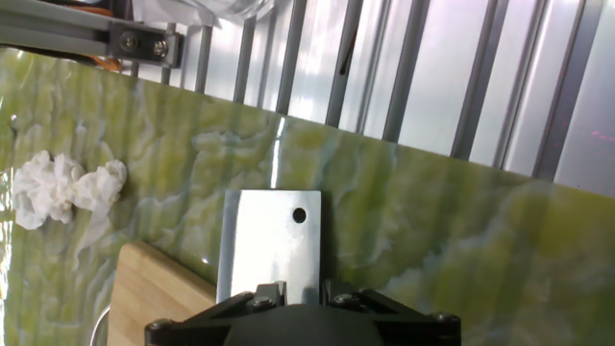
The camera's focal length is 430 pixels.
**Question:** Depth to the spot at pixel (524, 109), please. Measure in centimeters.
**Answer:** Approximately 21.2 cm.

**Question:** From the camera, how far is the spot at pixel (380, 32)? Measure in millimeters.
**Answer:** 250 mm or so.

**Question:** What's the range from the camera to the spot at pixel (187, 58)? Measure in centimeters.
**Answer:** Roughly 33.7 cm.

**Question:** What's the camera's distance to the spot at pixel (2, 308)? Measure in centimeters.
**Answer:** Roughly 53.1 cm from the viewpoint.

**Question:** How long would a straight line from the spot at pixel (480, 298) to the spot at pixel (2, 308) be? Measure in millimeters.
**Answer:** It comes to 567 mm.

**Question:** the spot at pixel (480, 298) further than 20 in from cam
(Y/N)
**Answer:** N

